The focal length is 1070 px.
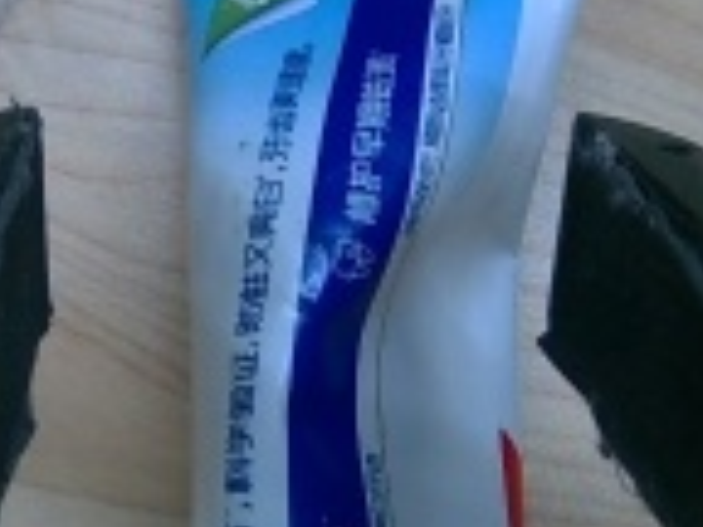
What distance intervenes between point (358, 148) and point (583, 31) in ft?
0.19

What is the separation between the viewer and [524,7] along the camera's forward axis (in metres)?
0.13

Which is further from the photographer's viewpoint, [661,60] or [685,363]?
[661,60]

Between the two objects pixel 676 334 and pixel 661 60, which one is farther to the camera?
pixel 661 60

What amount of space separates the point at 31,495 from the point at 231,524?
4.2 cm

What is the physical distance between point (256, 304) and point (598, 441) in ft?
0.19

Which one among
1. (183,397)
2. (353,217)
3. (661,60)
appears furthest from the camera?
(661,60)

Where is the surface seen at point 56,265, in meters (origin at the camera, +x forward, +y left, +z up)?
(0.144, 0.041, 0.000)

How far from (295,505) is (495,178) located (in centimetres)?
4.6

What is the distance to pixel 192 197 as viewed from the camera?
130 mm

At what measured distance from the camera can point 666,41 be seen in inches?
6.50

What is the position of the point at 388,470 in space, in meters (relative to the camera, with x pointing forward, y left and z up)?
(0.118, -0.003, -0.022)

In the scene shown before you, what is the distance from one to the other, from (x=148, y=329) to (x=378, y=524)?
0.05m

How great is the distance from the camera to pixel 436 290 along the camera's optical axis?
0.13 metres

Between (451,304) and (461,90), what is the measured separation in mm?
26

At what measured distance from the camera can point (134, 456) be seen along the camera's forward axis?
0.14 meters

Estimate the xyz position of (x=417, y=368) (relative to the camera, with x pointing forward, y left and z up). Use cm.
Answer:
(12.5, -0.7, -1.2)

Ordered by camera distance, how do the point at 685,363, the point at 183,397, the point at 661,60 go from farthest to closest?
the point at 661,60, the point at 183,397, the point at 685,363

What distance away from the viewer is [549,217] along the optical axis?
155 millimetres

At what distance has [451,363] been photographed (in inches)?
5.06

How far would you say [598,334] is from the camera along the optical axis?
0.331ft

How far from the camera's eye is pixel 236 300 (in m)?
0.12

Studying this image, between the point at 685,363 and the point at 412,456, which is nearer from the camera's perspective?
the point at 685,363
